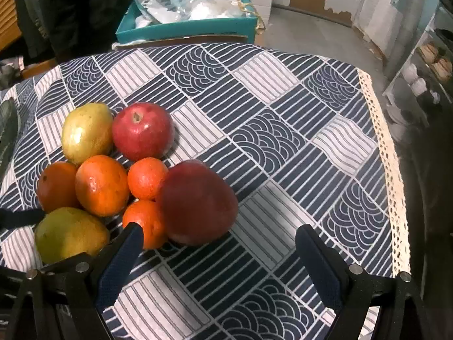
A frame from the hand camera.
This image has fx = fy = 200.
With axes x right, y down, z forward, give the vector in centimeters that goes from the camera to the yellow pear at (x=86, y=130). [-14.3, -4.5, 18.2]
